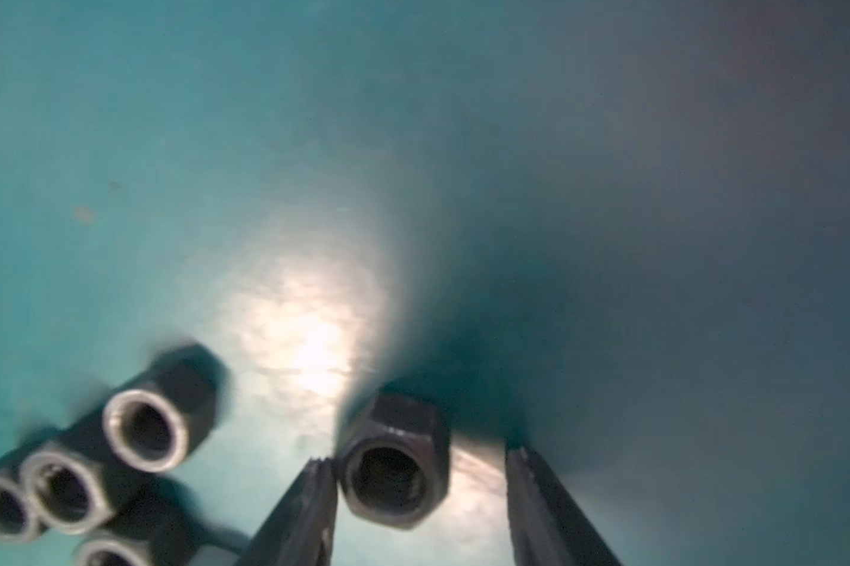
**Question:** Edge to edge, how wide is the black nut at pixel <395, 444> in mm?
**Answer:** 23mm

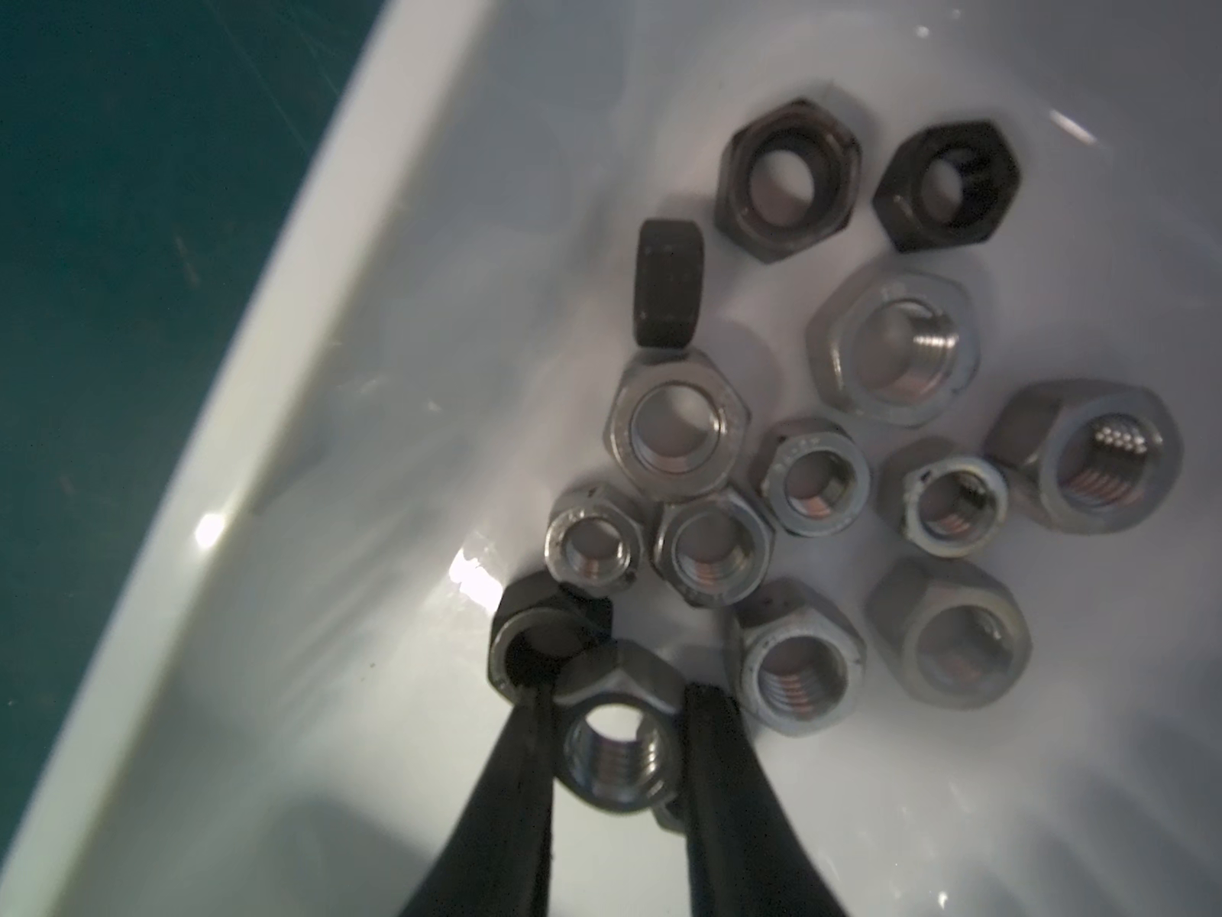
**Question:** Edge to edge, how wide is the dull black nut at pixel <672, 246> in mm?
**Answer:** 11mm

